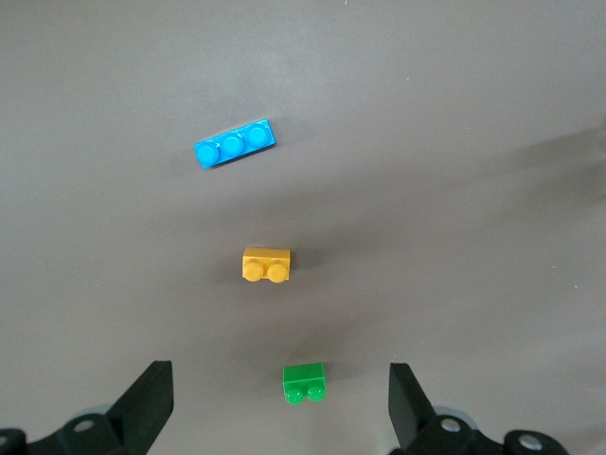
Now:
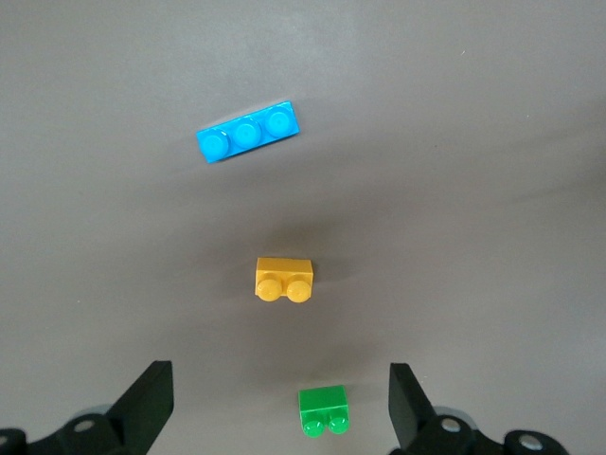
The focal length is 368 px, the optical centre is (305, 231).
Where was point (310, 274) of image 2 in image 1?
[287, 259]
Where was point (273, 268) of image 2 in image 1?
[257, 255]
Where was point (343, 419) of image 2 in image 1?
[320, 389]
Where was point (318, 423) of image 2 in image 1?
[298, 392]
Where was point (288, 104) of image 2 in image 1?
[265, 122]
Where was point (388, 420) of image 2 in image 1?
[364, 396]
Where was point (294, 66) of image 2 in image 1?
[271, 92]
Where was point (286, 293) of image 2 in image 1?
[267, 275]
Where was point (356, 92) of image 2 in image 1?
[322, 111]
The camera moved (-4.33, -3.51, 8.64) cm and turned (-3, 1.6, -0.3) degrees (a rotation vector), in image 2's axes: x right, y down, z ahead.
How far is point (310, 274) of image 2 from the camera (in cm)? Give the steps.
Same point in image 1: (287, 259)
Lens distortion: small
Without the rotation = (287, 259) rotated by (3, -1.6, 0.3) degrees = (277, 240)
Shift in y = 240 - 274 = -34 px
Pixels from centre = 240 - 231 = 9 px
Depth = (focal length * move down - pixels from centre * move ahead) / shift = (368 * (-3.51) - 9 * 8.64) / (-34) = (-1291.68 - 77.76) / (-34) = -1369.44 / (-34) = 40.3 cm
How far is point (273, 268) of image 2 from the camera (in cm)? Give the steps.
Same point in image 1: (257, 255)
Lens distortion: small
Without the rotation = (257, 255) rotated by (3, -1.6, 0.3) degrees = (247, 235)
Shift in y = 235 - 268 = -33 px
Pixels from centre = 235 - 231 = 4 px
Depth = (focal length * move down - pixels from centre * move ahead) / shift = (368 * (-3.51) - 4 * 8.64) / (-33) = (-1291.68 - 34.56) / (-33) = -1326.24 / (-33) = 40.2 cm
